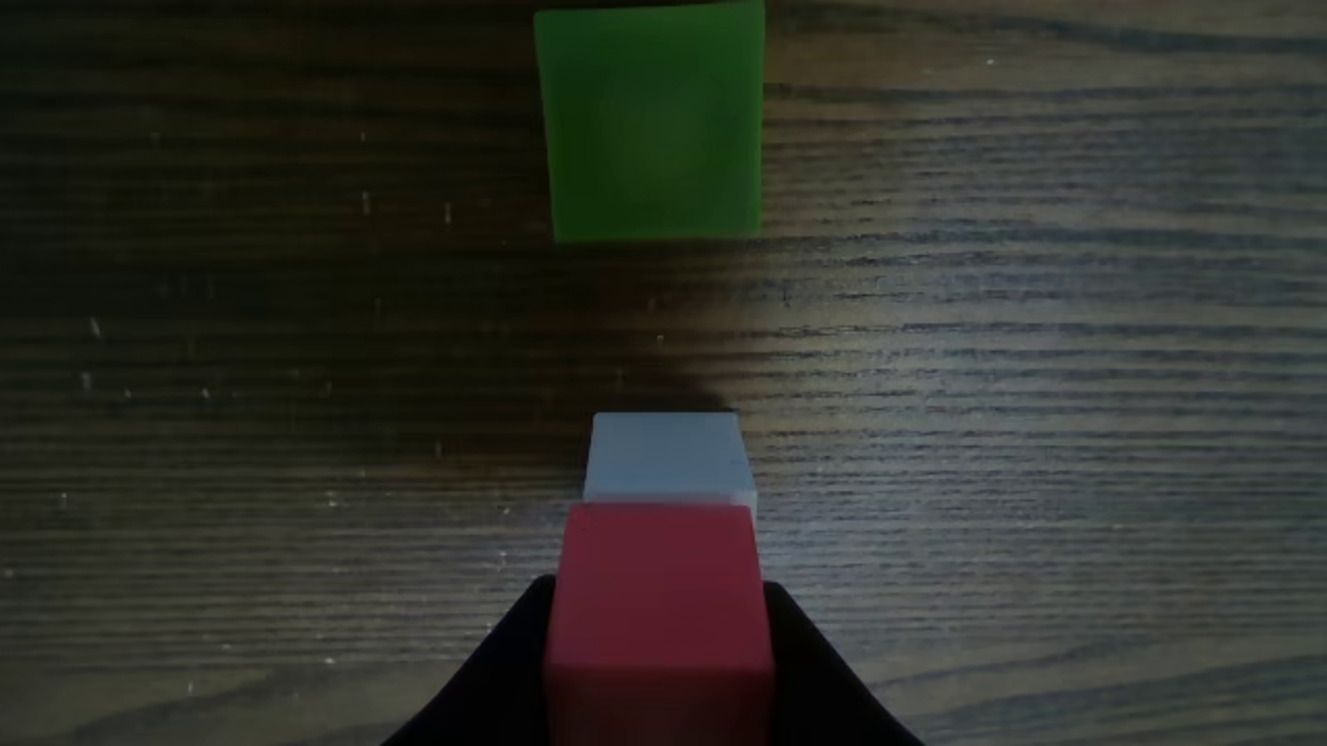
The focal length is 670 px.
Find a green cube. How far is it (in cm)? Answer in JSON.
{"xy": [652, 71], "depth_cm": 7.5}
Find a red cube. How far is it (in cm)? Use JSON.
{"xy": [656, 655], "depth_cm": 7.3}
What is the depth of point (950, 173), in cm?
10.6
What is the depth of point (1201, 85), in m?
0.102
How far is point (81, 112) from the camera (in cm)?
10.1
